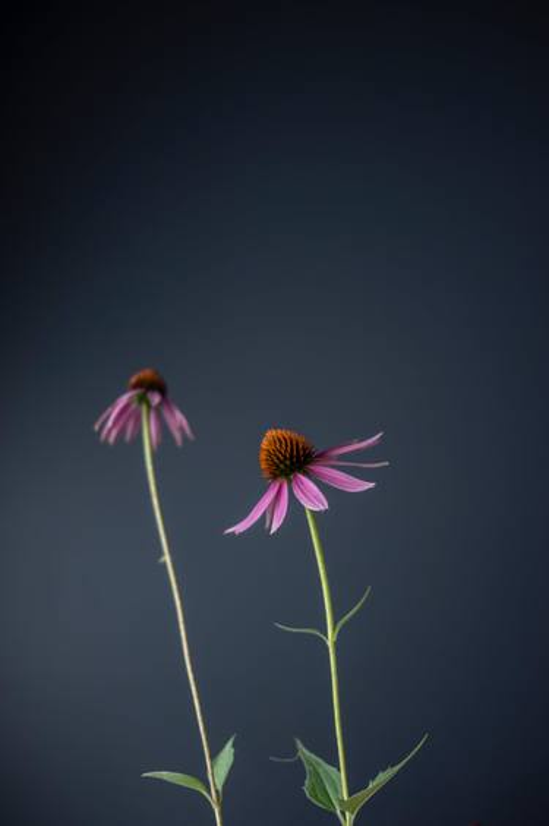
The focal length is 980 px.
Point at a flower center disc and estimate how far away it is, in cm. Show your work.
Location: (284, 453)
Endpoints: (259, 460), (312, 447)
Apparent span = sqrt((312 - 259)^2 + (460 - 447)^2) = 55 px
Real span: about 2.9 cm
Distance = focal length * real span / apparent span = 980 * 2.9 / 55 = 51.7 cm
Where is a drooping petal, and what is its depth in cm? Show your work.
Location: (350, 463)
Endpoints: (315, 462), (388, 464)
Apparent span = sqrt((388 - 315)^2 + (464 - 462)^2) = 73 px
Real span: about 4.0 cm
Distance = focal length * real span / apparent span = 980 * 4.0 / 73 = 53.7 cm
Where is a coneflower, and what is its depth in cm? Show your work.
Location: (302, 479)
Endpoints: (299, 435), (349, 825)
Apparent span = sqrt((349 - 299)^2 + (825 - 435)^2) = 393 px
Real span: about 21.1 cm
Distance = focal length * real span / apparent span = 980 * 21.1 / 393 = 52.6 cm
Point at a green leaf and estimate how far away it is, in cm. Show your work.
Location: (376, 784)
Endpoints: (344, 810), (428, 735)
Apparent span = sqrt((428 - 344)^2 + (810 - 735)^2) = 113 px
Real span: about 5.4 cm
Distance = focal length * real span / apparent span = 980 * 5.4 / 113 = 46.8 cm
